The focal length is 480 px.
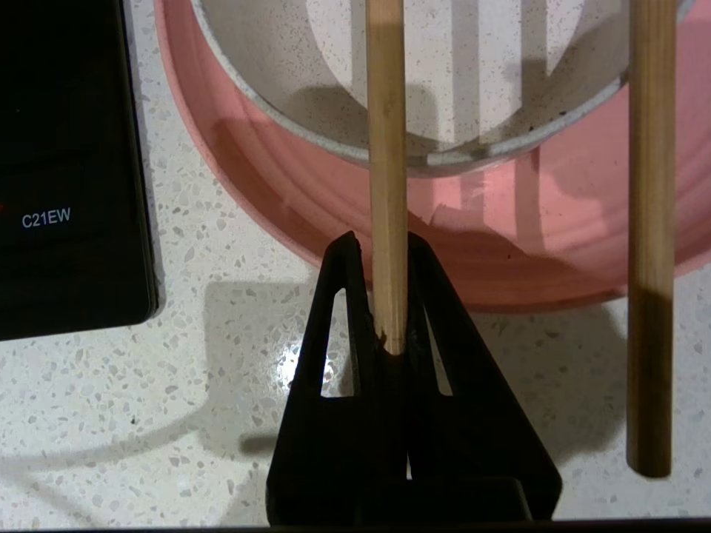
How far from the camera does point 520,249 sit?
5.92 inches

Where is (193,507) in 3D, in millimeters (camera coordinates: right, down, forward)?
(-59, 88, 170)

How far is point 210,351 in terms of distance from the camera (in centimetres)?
16.9

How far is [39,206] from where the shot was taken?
17.2 centimetres

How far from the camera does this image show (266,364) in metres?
0.166

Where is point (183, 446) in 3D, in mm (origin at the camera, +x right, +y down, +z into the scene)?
(-63, 65, 171)

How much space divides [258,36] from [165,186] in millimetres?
64

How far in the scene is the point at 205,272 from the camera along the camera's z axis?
16.9 cm

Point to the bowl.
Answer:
[415,81]

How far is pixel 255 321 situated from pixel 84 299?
0.063 meters

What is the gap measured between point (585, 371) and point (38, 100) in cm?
21.1

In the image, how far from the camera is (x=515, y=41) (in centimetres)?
15.4

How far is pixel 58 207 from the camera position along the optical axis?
171 mm

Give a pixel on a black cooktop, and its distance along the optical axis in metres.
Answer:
(0,163), 0.175 metres

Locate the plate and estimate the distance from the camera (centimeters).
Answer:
[497, 252], 15.1 centimeters

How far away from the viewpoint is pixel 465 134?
156mm
